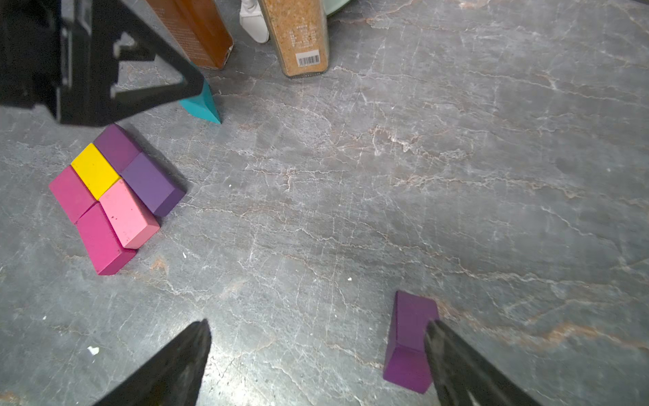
From where this photo was taken, how far away is point (343, 107)?
1. 42 inches
2. 92 inches
3. 19 inches
4. 9 inches

4.

Tell me the distance between point (89, 254) and point (343, 107).
1. 2 inches
2. 11 inches
3. 5 inches

2.

Please report the distance between the lens and point (89, 254).
1. 8 inches
2. 12 inches

1.

Okay, point (242, 363) versus point (163, 241): which one's closer to the camera?
1. point (163, 241)
2. point (242, 363)

2.

Looking at this photo, is point (234, 354) farther from the camera than point (57, 211)?
1. Yes
2. No

2.

